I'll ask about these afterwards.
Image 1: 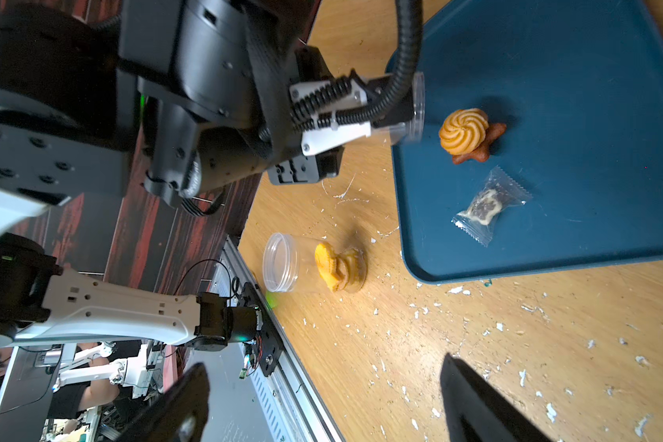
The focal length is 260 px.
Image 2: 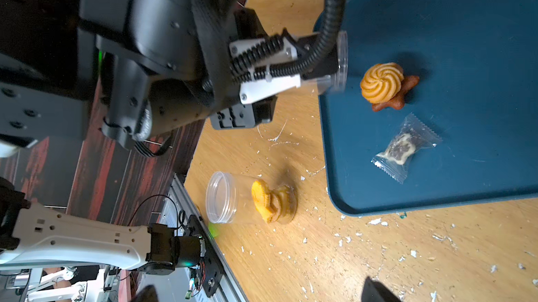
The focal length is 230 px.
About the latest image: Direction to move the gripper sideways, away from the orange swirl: left.
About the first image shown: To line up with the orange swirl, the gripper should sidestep right.
